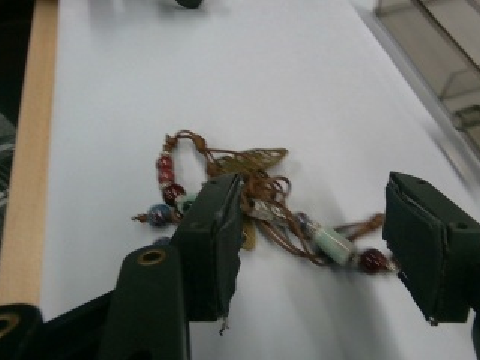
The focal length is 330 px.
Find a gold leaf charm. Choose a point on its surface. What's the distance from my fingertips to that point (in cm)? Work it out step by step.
Where the fingertips would meet: at (311, 198), depth ≈ 11.2 cm
Gold leaf charm: at (254, 161), depth ≈ 14.2 cm
Ahead = object depth - fingertip depth = 14.2 - 11.2 = 3.0 cm
Right of the fingertips ≈ -2.3 cm
Down from the fingertips ≈ -1.5 cm
Total distance = sqrt(ahead^2 + right^2 + down^2) = sqrt(3.0^2 + (-2.3)^2 + (-1.5)^2) = 4.1 cm
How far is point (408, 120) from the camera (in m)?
0.163
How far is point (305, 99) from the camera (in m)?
0.173
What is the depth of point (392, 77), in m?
0.178
